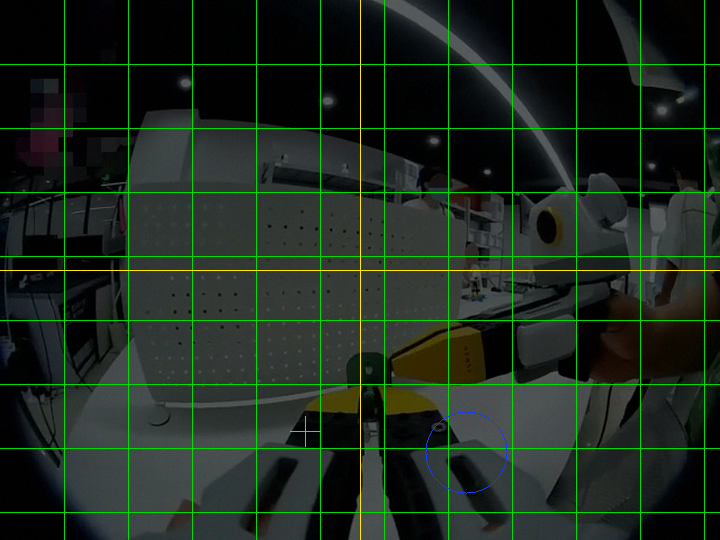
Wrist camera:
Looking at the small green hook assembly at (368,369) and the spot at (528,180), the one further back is the spot at (528,180).
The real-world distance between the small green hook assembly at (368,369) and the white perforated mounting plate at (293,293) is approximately 27 centimetres.
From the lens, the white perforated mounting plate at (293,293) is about 37 centimetres away.
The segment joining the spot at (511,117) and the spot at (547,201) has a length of 353 centimetres.
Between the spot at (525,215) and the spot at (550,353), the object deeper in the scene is the spot at (525,215).
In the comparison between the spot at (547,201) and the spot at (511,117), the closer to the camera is the spot at (547,201).
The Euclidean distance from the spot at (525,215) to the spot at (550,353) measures 210 centimetres.
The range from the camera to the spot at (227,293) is 31 centimetres.
